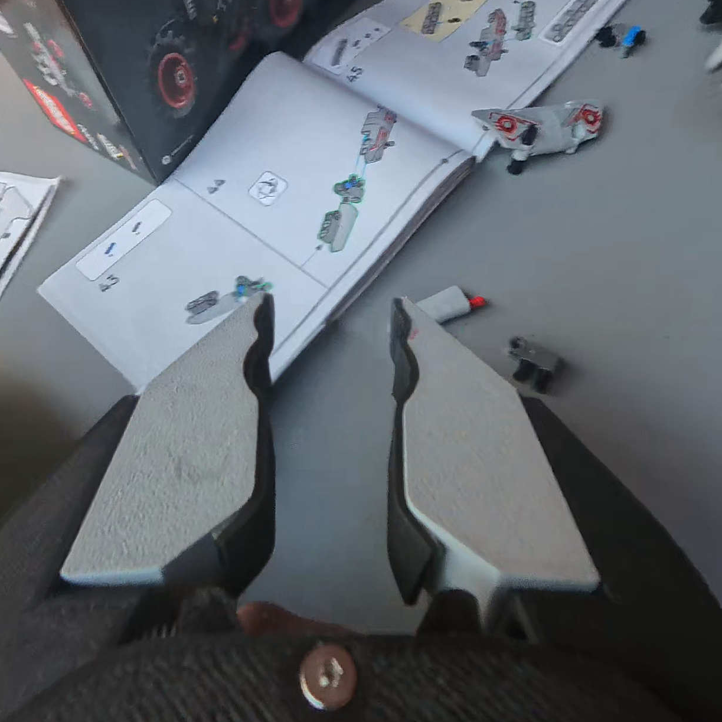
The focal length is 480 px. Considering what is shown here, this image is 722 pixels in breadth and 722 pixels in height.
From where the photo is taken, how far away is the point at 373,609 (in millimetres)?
176

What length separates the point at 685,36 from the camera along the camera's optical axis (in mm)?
287

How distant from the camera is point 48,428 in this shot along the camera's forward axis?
0.201 metres

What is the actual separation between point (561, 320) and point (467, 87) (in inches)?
5.72

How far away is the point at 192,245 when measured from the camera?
0.759ft

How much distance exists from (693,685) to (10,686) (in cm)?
7.6

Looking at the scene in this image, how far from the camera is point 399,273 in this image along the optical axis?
229 millimetres

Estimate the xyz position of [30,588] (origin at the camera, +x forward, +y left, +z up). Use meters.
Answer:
(0.060, 0.043, -0.029)

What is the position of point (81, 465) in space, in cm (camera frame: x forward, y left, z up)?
(7.7, 4.6, -1.7)

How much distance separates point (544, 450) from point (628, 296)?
0.171 meters

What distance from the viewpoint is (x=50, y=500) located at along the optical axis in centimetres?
7.1

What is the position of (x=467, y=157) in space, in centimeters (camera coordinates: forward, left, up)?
(23.1, -5.1, 9.9)

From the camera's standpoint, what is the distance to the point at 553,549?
2.73 inches

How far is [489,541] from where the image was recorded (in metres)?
0.070

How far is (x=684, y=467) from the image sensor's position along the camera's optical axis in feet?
0.636

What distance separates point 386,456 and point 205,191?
0.164 m

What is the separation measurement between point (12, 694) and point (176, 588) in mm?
19
